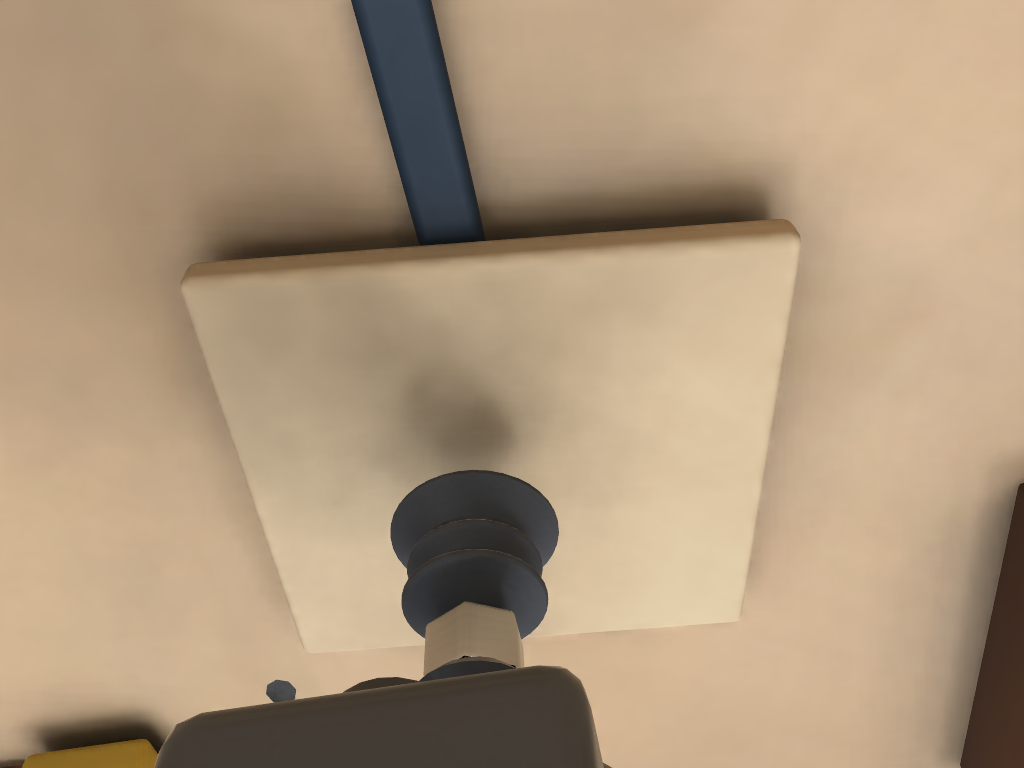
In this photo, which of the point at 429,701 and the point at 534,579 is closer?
the point at 429,701

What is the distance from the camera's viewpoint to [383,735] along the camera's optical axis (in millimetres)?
62

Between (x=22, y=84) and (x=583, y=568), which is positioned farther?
(x=583, y=568)

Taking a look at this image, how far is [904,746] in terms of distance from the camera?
22.6 cm

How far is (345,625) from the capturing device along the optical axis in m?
0.18

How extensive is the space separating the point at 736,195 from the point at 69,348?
0.362ft

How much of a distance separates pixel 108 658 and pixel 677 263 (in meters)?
0.15

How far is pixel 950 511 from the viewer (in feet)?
0.58

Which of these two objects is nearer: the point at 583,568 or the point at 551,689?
the point at 551,689

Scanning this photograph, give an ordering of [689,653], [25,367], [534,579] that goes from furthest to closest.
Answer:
1. [689,653]
2. [25,367]
3. [534,579]

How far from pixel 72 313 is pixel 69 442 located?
0.03 metres

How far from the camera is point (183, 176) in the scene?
5.20 inches

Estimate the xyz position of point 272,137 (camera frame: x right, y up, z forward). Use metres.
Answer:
(-0.034, 0.035, 0.129)

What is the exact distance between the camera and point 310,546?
163 millimetres

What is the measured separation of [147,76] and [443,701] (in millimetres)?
99

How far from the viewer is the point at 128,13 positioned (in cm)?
11.9

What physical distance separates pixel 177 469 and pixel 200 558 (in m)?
0.02

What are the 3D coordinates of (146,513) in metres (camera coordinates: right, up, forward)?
(-0.069, -0.025, 0.171)

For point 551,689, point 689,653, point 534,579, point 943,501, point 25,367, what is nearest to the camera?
point 551,689

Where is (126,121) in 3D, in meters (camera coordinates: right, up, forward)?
(-0.054, 0.037, 0.127)

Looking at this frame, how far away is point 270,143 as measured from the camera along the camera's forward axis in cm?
13.0

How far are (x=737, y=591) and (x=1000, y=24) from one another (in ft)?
0.35

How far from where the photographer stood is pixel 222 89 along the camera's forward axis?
0.410 feet
